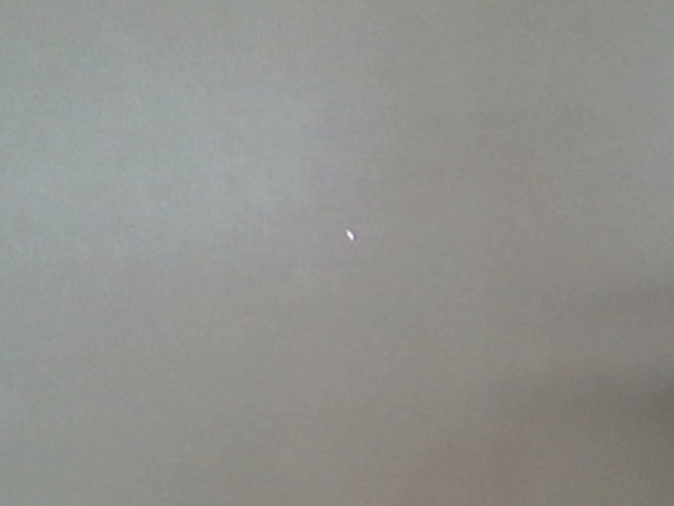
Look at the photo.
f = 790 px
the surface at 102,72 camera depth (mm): 643
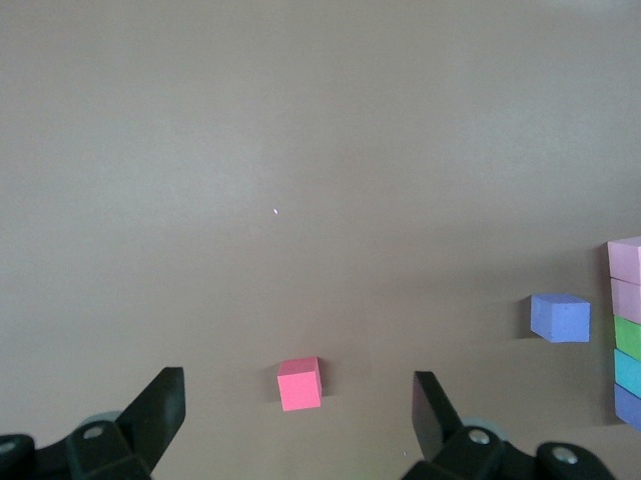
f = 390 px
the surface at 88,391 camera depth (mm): 671
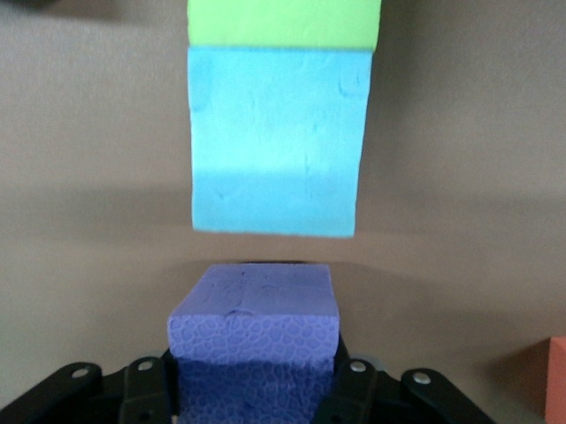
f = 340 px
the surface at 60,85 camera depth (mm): 169
